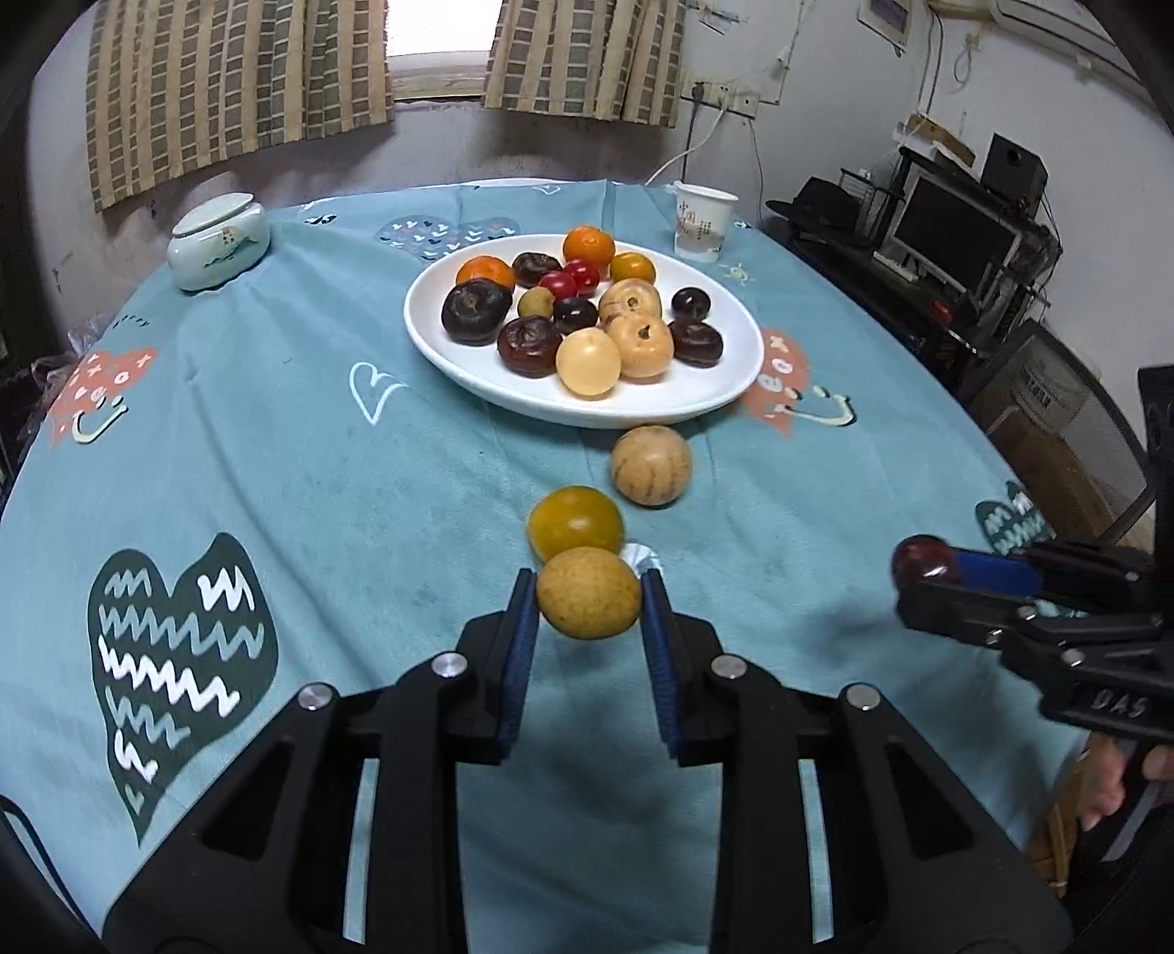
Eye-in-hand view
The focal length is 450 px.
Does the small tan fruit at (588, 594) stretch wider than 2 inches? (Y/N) N
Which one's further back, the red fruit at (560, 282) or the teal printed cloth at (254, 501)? the red fruit
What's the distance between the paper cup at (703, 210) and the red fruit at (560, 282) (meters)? 0.224 meters
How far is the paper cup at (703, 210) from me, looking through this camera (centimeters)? 41.9 centimeters
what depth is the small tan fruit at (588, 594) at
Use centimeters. 10.7 centimeters
